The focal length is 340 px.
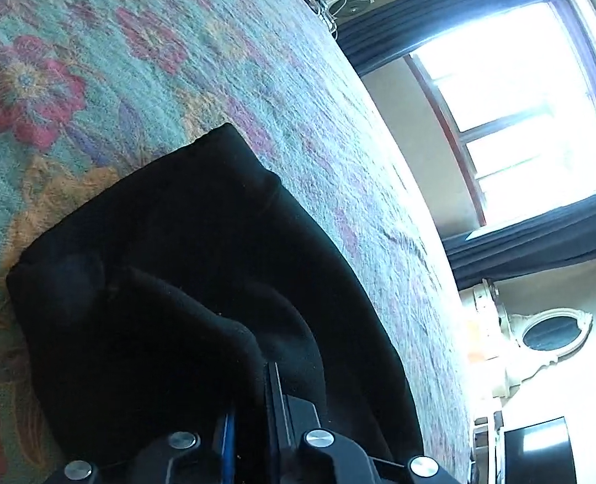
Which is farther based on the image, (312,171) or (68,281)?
(312,171)

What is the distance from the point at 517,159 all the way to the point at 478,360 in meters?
2.011

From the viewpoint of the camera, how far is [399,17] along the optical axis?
7.865 feet

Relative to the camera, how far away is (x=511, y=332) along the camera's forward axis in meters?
2.690

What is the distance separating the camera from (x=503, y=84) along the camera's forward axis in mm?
2584

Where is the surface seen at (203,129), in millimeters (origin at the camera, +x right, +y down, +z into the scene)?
(-67, -86, 236)

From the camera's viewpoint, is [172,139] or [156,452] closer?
[156,452]

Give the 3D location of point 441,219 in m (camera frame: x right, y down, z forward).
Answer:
(1.480, -0.263, 3.278)

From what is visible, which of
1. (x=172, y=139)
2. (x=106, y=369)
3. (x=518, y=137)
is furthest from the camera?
(x=518, y=137)

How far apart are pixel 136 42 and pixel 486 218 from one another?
3634 millimetres

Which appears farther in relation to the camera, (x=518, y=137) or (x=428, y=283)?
(x=518, y=137)

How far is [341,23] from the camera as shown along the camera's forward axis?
256.7 cm

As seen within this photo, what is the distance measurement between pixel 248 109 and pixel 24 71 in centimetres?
21.5

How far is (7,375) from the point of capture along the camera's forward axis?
2.98 inches

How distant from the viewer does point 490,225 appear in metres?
3.080

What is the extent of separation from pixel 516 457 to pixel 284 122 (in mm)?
2440

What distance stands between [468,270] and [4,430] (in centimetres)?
364.6

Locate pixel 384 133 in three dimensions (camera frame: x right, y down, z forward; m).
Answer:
(0.332, -0.410, 1.203)

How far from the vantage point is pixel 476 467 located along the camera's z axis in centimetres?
167.0

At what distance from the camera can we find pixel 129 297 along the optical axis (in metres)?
0.100

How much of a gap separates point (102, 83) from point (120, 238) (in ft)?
0.355

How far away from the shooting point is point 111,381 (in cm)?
9.7

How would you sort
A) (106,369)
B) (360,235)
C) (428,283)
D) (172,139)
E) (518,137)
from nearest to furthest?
(106,369), (172,139), (360,235), (428,283), (518,137)
